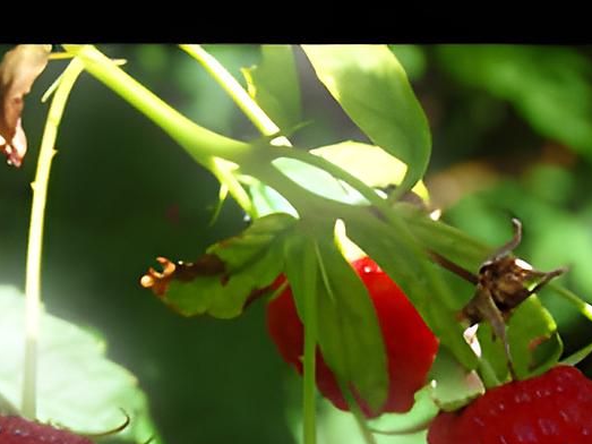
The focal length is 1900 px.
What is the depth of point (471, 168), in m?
0.244
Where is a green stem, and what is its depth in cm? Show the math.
Pixel: (37, 238)
Edge pixels: (24, 415), (75, 59)
Span in the image = √((75 - 24)² + (415 - 59)²) = 360 px
Physical span ≈ 3.6 cm
Distance = focal length × physical span / span in the image = 1900 × 3.6 / 360 = 19.0 cm
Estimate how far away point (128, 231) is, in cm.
22.7
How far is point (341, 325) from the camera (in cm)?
18.9
